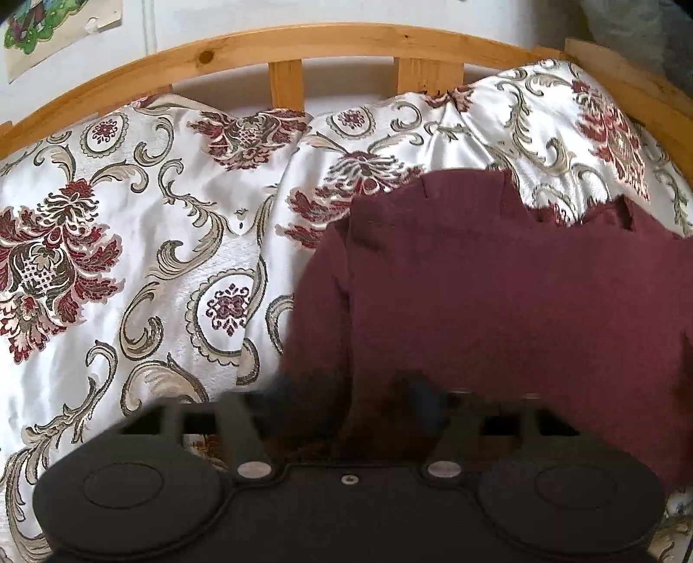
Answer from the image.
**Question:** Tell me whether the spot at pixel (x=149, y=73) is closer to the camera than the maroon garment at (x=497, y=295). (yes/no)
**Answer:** no

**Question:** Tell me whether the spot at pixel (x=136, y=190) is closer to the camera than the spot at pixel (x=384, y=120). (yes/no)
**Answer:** yes

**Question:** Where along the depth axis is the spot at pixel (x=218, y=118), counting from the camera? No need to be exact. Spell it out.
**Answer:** fourteen inches

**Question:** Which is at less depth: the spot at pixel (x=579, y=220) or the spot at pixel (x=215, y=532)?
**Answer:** the spot at pixel (x=215, y=532)

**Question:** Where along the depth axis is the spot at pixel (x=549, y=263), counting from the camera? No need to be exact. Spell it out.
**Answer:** eight inches

